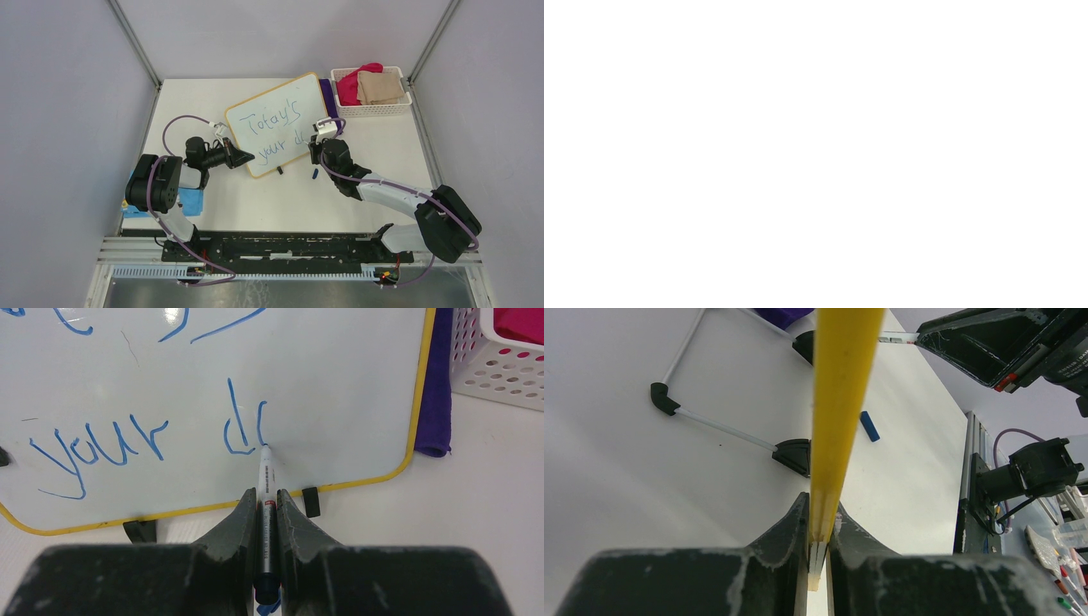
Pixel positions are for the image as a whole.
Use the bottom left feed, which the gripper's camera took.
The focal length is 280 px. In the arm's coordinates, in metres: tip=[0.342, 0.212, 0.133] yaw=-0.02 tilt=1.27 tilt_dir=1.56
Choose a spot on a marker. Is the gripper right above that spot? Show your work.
Marker: at (266, 478)
Going straight down, the gripper lands at: (267, 494)
Error right in the image: about 0.000 m
Error up in the image: about 0.011 m
Image right, in the arm's axes = (cos(yaw), sin(yaw)) = (cos(-0.02), sin(-0.02)) = (1.000, -0.020)
Image up, in the arm's axes = (-sin(yaw), cos(yaw)) = (0.020, 1.000)
Move = error right * image right + error up * image up = 0.000 * (1.000, -0.020) + 0.011 * (0.020, 1.000) = (0.000, 0.011) m
Target = tip + move = (0.342, 0.212) + (0.000, 0.011) = (0.342, 0.223) m
Length of the move = sqrt(0.000^2 + 0.011^2) = 0.011 m
Lined up (within 0.02 m)? 0.011 < 0.02, so yes
